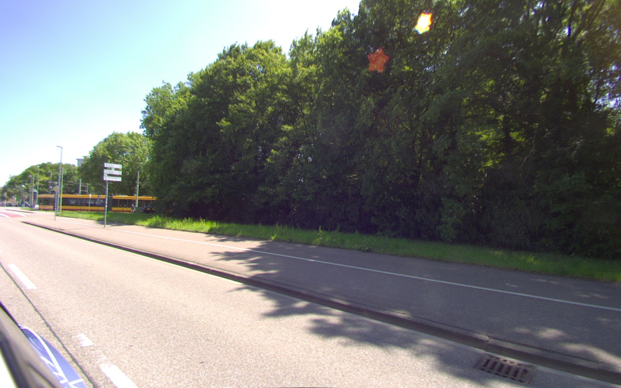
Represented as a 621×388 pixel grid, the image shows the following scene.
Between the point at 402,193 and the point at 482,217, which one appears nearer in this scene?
the point at 482,217

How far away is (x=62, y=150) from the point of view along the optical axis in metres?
41.6

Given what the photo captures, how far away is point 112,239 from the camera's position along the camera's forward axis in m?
15.1

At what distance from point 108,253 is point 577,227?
16.7m

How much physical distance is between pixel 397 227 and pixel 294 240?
22.0 feet

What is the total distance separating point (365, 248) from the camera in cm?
1005

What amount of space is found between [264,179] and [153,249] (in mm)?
14806

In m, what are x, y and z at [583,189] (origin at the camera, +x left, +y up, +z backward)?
(-8.16, 0.11, -9.47)

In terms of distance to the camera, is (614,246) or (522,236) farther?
(522,236)

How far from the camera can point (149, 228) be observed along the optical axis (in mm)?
20633

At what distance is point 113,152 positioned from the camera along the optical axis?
247ft

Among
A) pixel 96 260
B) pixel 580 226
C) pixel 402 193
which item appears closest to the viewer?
pixel 96 260

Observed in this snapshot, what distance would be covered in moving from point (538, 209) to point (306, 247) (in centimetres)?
846

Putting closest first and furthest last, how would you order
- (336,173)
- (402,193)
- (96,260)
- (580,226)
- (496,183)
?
(96,260), (580,226), (496,183), (402,193), (336,173)

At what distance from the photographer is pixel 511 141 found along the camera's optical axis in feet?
53.5

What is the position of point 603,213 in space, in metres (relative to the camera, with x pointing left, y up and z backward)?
(-9.09, -0.61, -9.86)

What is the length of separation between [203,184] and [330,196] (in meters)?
10.1

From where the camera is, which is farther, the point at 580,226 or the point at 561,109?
the point at 561,109

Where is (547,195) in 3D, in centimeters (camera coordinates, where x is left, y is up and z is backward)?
(-804, -8, -1074)

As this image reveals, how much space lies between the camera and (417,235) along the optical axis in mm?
15054

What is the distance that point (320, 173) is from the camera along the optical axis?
19.9m

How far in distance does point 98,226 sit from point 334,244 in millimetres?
20098

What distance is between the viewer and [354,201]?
60.7 feet
